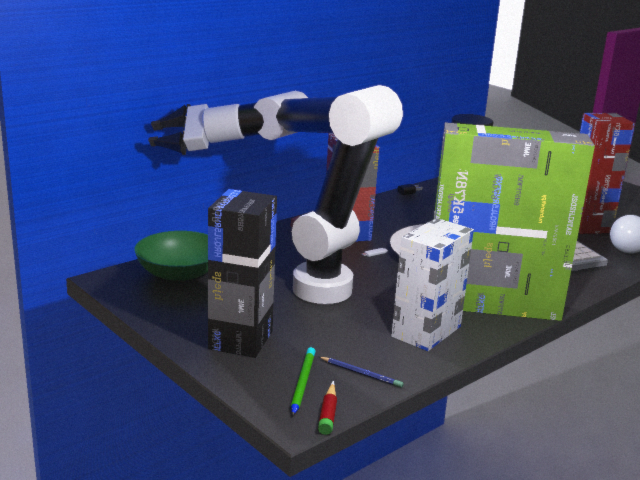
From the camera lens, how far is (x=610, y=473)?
2.302 meters

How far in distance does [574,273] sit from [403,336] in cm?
39.3

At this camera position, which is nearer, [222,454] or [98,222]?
[98,222]

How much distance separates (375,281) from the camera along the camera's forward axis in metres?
1.326

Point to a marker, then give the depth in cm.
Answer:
(328, 411), 97.2 cm

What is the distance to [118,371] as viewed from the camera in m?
1.606

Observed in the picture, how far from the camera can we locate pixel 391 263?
4.562 ft

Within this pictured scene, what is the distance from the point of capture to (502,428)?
246.5 centimetres

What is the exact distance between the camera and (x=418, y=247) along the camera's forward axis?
1.097 metres

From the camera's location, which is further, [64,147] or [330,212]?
[64,147]

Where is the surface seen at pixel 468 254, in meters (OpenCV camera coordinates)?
(0.202, 0.020, 1.155)

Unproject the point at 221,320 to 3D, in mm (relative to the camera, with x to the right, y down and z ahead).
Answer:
(-127, 104, 1091)

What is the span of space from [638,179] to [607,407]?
2.381m

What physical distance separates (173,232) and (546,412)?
5.230 feet

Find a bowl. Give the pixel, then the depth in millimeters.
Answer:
(174,254), 1355 millimeters

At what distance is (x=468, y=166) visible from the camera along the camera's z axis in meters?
1.162

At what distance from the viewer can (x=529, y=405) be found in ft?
8.466

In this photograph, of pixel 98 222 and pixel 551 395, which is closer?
pixel 98 222

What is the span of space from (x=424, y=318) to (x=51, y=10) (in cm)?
72.8
